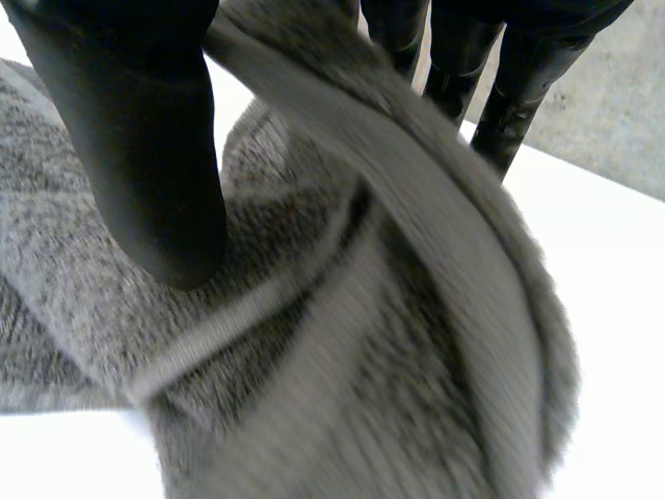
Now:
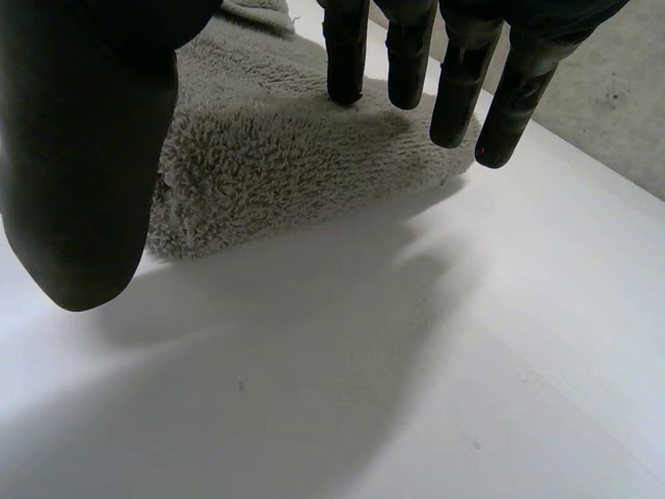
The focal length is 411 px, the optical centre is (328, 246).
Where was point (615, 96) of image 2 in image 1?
[562, 96]
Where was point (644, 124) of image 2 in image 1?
[595, 118]
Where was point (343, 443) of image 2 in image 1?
out of view
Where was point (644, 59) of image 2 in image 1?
[581, 60]
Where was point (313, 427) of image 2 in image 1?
out of view
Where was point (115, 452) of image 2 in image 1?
out of view
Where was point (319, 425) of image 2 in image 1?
out of view
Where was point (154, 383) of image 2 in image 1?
out of view
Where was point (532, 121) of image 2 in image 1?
hidden
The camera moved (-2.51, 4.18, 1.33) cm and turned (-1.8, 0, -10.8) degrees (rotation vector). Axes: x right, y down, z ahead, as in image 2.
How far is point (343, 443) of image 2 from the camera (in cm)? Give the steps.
Same point in image 1: out of view, so can't triangulate
Estimated depth ≈ 11.7 cm
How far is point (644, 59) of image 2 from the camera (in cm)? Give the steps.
Same point in image 1: (581, 60)
Lens distortion: small
Without the rotation = (581, 60) rotated by (1.8, 0, 10.8) degrees = (616, 96)
Disparity in y = 96 − 59 = 37 px
Pixels from centre = 96 − 246 = -150 px
Depth = (focal length × move down − pixels from centre × move ahead) ÷ disparity = (411 × 4.18 − (-150) × 1.33) ÷ 37 = (1717.98 − (-199.5)) ÷ 37 = 1917.48 ÷ 37 = 51.8 cm
